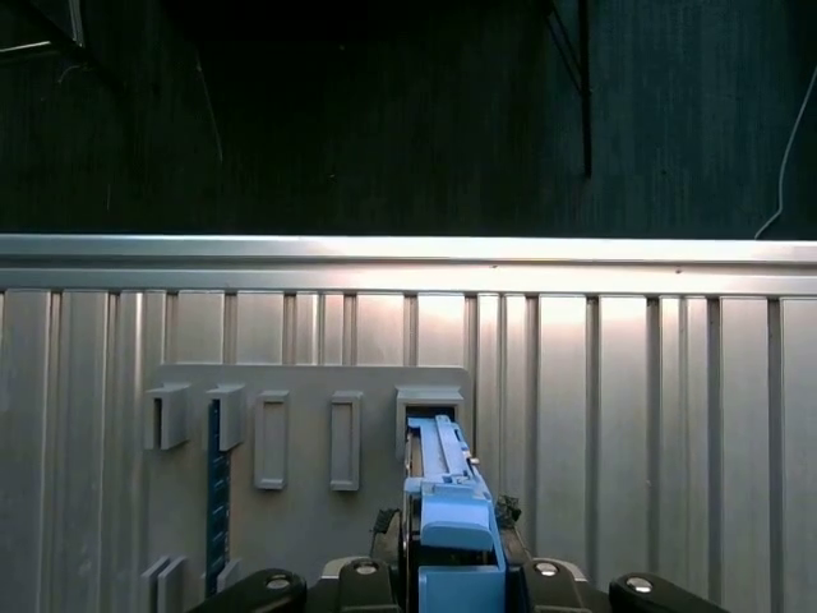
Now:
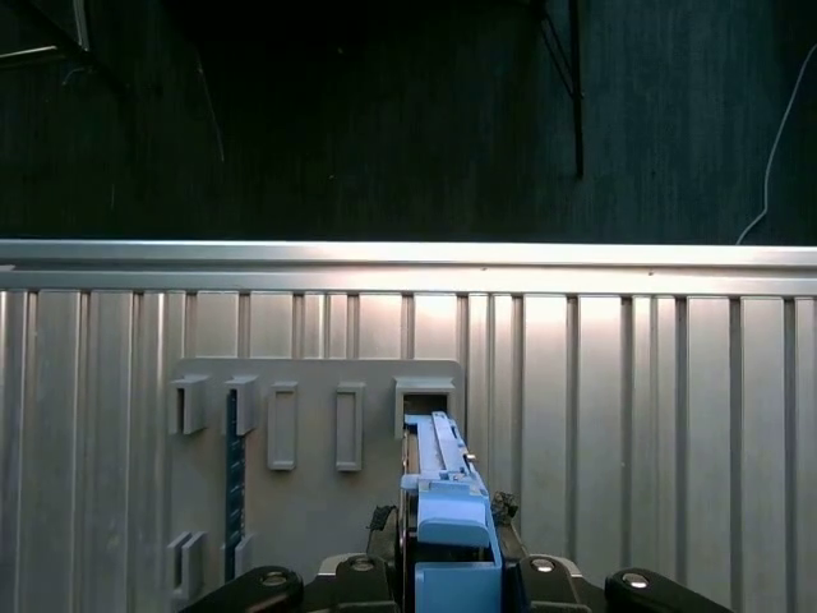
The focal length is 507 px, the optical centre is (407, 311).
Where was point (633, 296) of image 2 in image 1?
[660, 297]
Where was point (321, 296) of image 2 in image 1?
[314, 296]
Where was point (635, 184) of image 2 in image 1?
[644, 184]
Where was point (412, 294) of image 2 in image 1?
[416, 294]
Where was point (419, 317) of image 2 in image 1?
[423, 319]
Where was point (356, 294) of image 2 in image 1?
[354, 294]
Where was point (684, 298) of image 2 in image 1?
[717, 298]
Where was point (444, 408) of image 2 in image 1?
[451, 417]
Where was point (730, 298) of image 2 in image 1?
[768, 298]
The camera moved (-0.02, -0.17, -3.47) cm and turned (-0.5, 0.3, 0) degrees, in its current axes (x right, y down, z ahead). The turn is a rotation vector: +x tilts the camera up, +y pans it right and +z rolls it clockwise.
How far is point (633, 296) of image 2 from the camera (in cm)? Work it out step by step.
Same point in image 1: (660, 297)
Lens distortion: small
Corrected for the turn = (660, 297) rotated by (0.5, -0.3, 0) degrees = (657, 293)
Parallax in x = 657 − 633 = 24 px
Pixels from centre = 657 − 407 = 250 px
Depth = (focal length × move right − pixels from centre × move ahead) / parallax = (507 × (-0.02) − 250 × (-3.47)) / 24 = (-10.14 − (-867.5)) / 24 = 857.36 / 24 = 35.7 cm
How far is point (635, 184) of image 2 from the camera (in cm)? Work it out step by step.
Same point in image 1: (644, 184)
Lens distortion: small
Corrected for the turn = (644, 184) rotated by (0.5, -0.3, 0) degrees = (641, 180)
Parallax in x = 641 − 635 = 6 px, too small to triangulate
Estimated depth ≈ 116.0 cm
